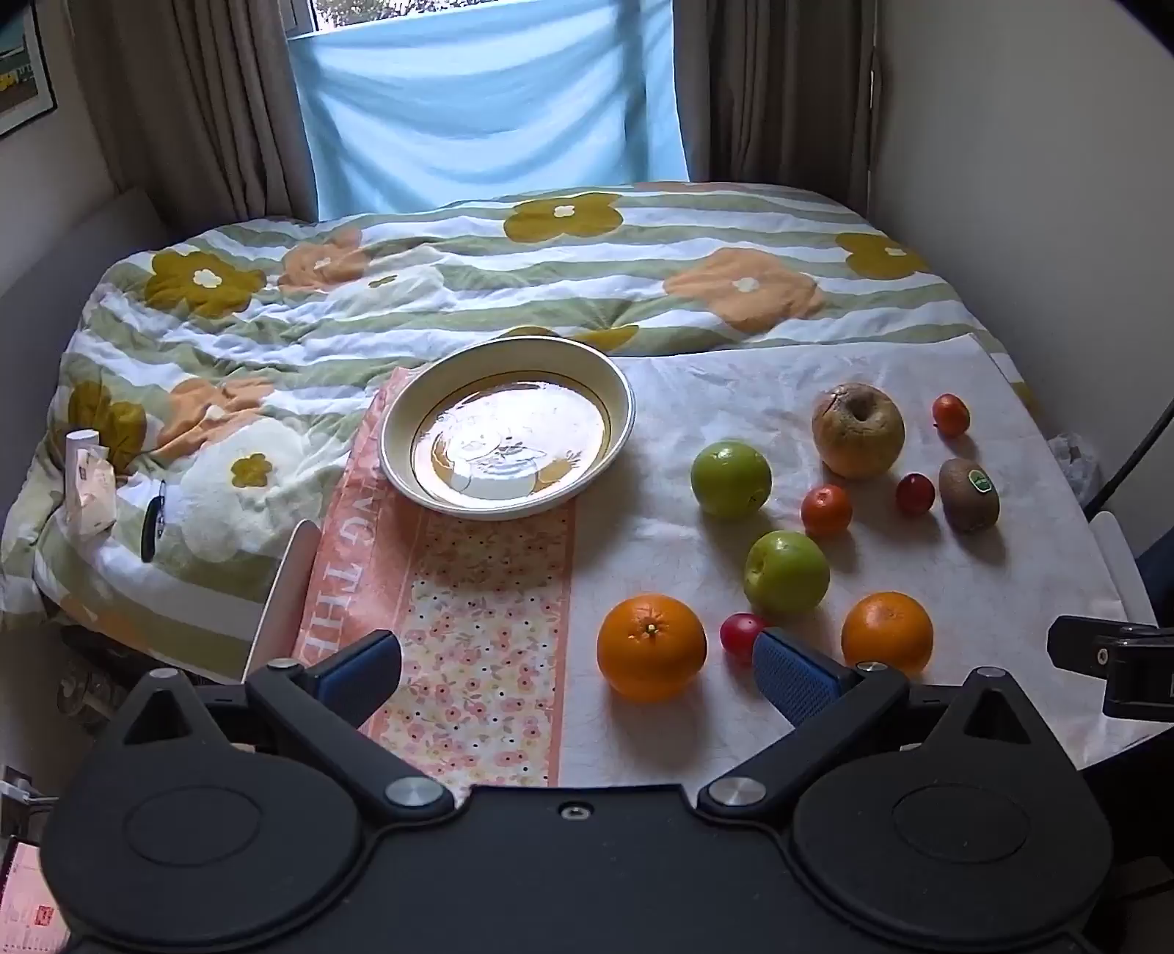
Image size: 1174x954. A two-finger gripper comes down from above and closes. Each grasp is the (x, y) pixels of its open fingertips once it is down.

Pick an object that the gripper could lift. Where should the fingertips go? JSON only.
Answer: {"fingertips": [[581, 649], [722, 659]]}

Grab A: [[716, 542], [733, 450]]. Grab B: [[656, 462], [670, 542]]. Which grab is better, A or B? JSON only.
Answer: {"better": "A", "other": "misses"}

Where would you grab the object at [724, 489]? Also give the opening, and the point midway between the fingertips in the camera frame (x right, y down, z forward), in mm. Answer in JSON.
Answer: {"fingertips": [[671, 476], [786, 488]], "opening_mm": 83, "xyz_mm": [108, -20, 373]}

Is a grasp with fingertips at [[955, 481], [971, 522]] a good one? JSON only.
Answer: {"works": false, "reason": "too_narrow"}

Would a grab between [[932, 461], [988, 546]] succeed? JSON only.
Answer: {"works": true}

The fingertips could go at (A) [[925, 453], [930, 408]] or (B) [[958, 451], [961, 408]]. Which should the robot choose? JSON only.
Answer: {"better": "B", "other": "slips"}

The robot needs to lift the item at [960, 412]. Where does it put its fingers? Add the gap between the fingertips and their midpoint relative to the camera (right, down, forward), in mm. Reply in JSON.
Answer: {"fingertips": [[908, 409], [986, 437]], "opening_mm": 83, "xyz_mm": [335, -78, 403]}

